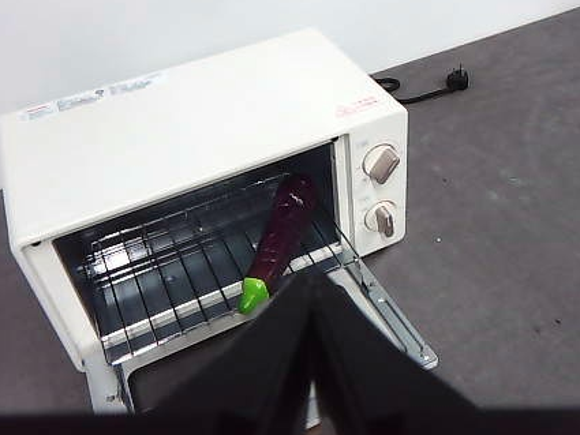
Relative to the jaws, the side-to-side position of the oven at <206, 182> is 8.9 cm to the left.
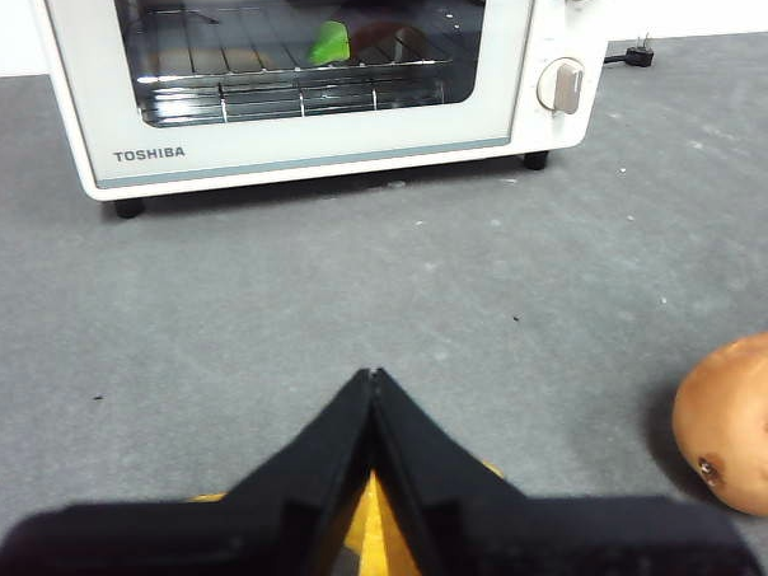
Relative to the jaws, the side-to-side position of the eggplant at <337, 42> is 2.2 cm to the left.
